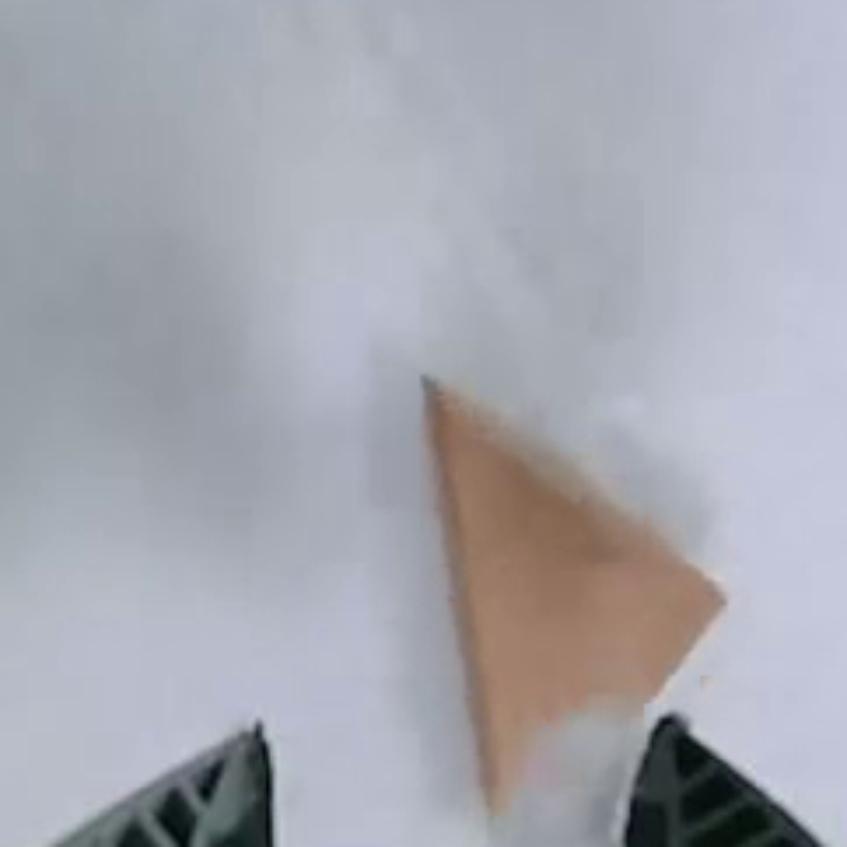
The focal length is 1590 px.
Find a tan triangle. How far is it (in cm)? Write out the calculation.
Location: (558, 586)
Endpoints: (456, 596), (681, 560)
Size in the image = √((681 - 456)² + (596 - 560)²) = 228 px
True size ≈ 2.1 cm
Depth = focal length × true size / size in the image = 1590 × 2.1 / 228 = 14.6 cm
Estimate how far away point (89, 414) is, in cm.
13.5
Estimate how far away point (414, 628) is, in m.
0.14
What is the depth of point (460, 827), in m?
0.15
